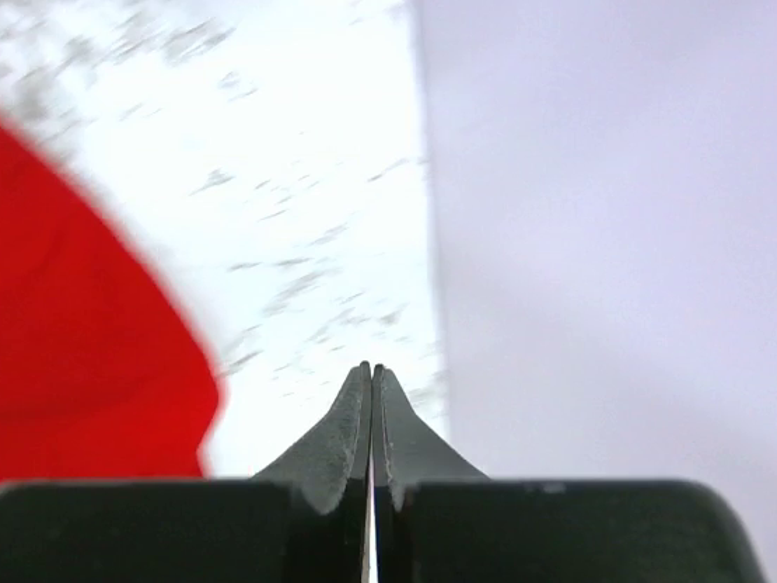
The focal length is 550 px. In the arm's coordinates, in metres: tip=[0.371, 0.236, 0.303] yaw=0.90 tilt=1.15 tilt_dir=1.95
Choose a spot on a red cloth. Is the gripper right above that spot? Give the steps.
Red cloth: pixel (72, 374)
Going straight down, the gripper lands at: (35, 358)
Gap right in the image ≈ 0.022 m
Gap up in the image ≈ -0.012 m
Image right, in the arm's axes = (cos(yaw), sin(yaw)) = (cos(0.90), sin(0.90)) = (0.622, 0.783)
Image up, in the arm's axes = (-sin(yaw), cos(yaw)) = (-0.783, 0.622)
Move = gap right · image right + gap up · image up = 0.022 · (0.622, 0.783) + (-0.012) · (-0.783, 0.622) = (0.023, 0.010) m
Target = tip + move = (0.371, 0.236) + (0.023, 0.010) = (0.394, 0.246) m
Length of the move = √(0.023² + 0.010²) = 0.025 m
Lined up (within 0.02 m)? 0.025 ≥ 0.02, so no
